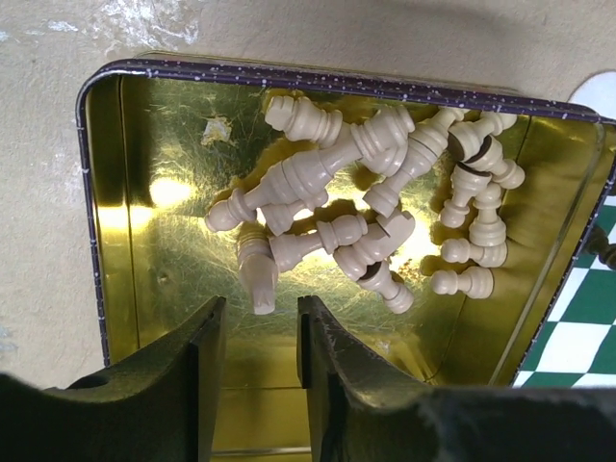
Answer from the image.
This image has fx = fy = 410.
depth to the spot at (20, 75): 145 mm
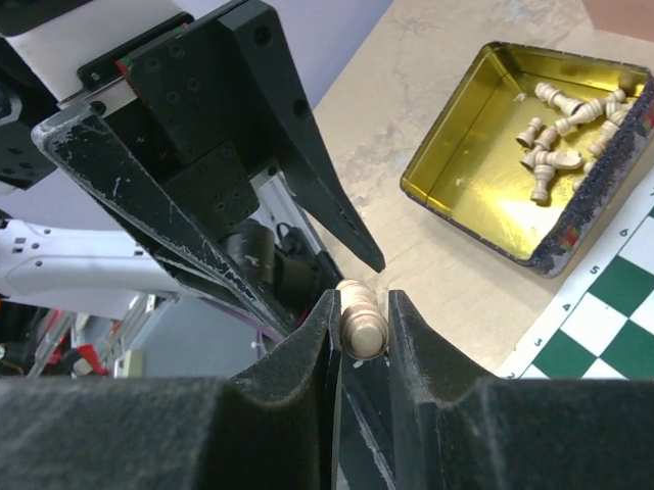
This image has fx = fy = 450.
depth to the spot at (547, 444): 29 mm
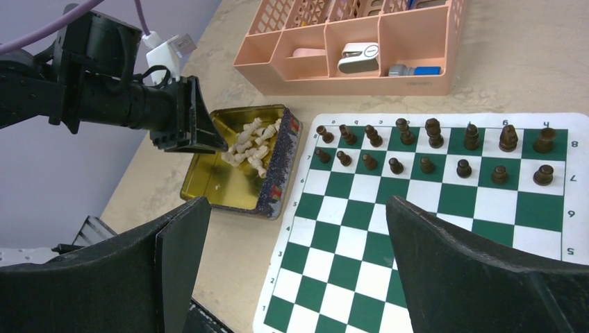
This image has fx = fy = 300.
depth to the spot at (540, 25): 368 mm
